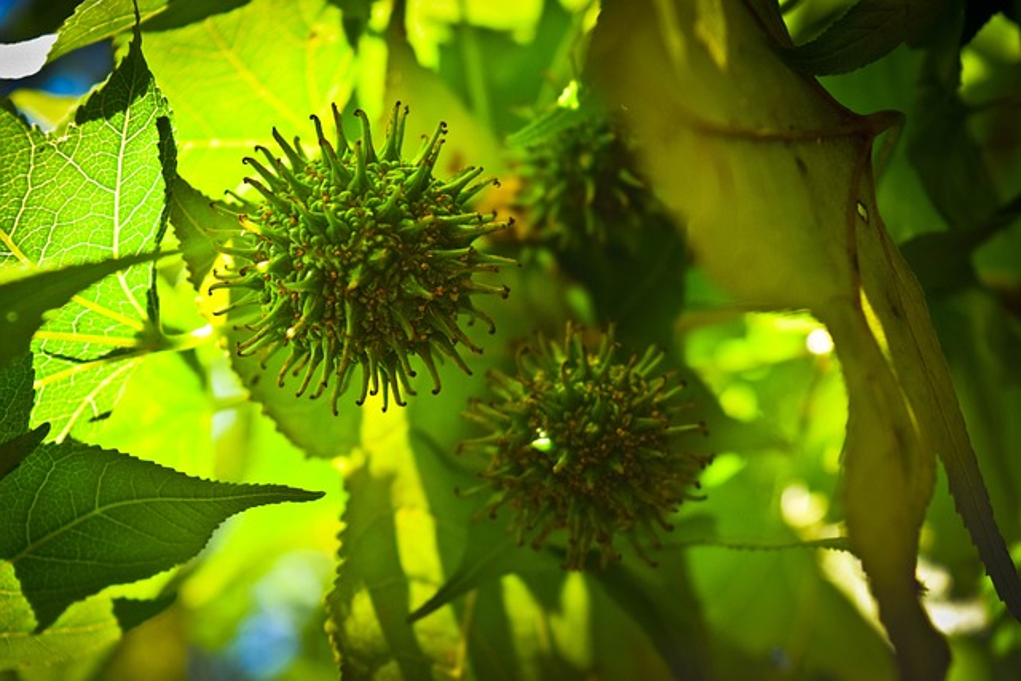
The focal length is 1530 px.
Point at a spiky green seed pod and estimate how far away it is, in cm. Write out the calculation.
Location: (358, 260)
Edges: (335, 410), (399, 104)
Size in the image = sqrt((399 - 335)**2 + (410 - 104)**2) = 313 px
True size ~ 3.6 cm
Depth = focal length * true size / size in the image = 1530 * 3.6 / 313 = 17.6 cm
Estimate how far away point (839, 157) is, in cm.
17.0
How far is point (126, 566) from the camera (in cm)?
17.1
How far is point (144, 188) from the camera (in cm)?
17.2
